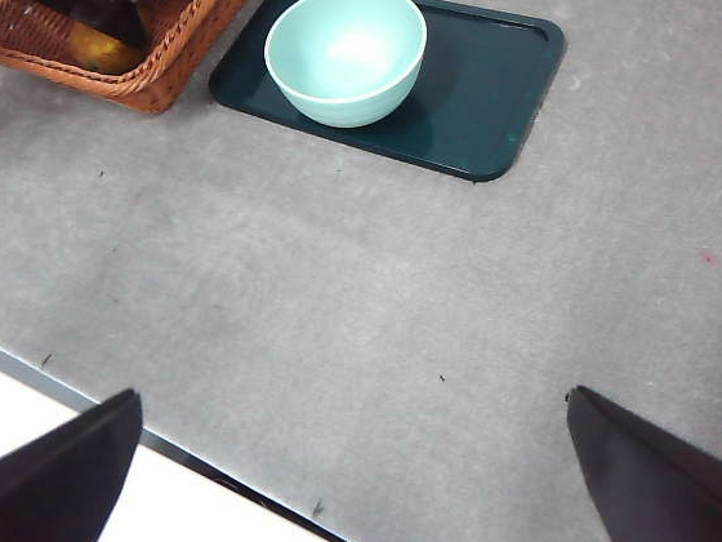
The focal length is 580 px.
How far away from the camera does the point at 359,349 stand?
38.1 cm

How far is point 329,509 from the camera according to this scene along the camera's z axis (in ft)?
1.114

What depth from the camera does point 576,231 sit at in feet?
1.309

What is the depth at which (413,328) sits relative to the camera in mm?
383

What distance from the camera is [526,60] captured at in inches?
18.38

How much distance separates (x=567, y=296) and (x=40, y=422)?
1.171 ft

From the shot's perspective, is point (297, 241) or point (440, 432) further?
point (297, 241)

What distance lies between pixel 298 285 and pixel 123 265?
0.136 meters

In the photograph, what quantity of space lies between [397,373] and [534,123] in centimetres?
22.1

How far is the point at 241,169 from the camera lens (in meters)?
0.459

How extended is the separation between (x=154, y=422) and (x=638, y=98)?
1.365ft

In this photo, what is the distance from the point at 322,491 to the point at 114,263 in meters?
0.228

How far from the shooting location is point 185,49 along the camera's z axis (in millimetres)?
467

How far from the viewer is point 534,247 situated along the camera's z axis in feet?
1.305

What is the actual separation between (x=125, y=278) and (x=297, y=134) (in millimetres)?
173

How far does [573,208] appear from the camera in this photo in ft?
1.335

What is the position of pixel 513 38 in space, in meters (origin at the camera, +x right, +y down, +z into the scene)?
(0.125, -0.191, 0.479)

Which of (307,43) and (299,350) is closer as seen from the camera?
(299,350)

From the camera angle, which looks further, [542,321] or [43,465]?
[542,321]

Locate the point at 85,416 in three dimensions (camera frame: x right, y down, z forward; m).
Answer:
(-0.051, 0.027, 0.108)

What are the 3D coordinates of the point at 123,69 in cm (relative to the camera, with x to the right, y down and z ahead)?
(-20.2, -17.2, 49.4)

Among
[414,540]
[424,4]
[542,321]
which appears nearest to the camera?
[414,540]

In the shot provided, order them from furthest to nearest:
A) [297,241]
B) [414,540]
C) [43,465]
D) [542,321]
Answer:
[297,241] > [542,321] > [414,540] > [43,465]
